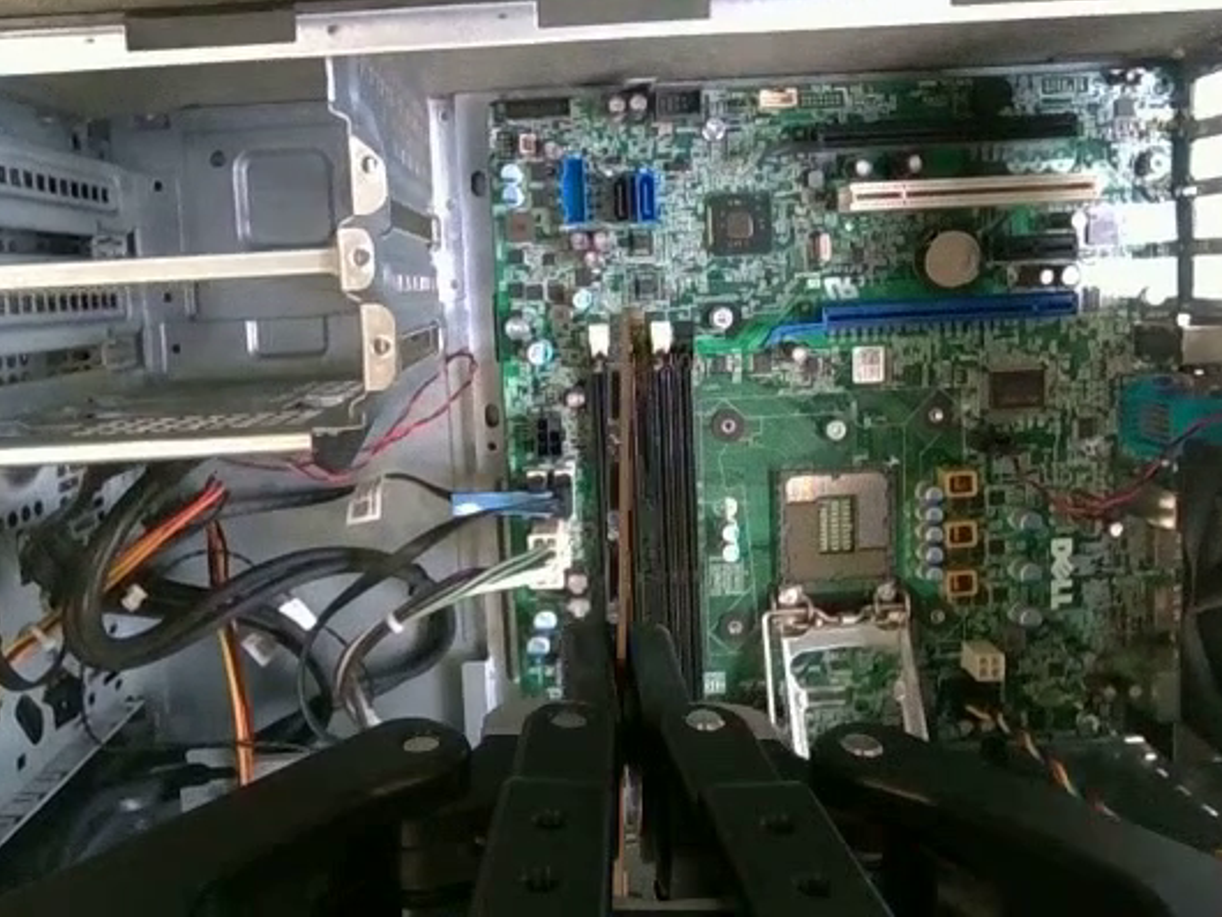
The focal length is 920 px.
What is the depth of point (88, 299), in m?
0.300
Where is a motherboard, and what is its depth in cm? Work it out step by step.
Location: (818, 340)
Edges: (508, 428), (1200, 392)
Apparent size = √((1200 − 508)² + (428 − 392)²) = 693 px
Physical size ≈ 23.7 cm
Distance = focal length × physical size ÷ apparent size = 920 × 23.7 ÷ 693 = 31.5 cm
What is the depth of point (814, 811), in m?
0.089
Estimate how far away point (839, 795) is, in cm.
10.2
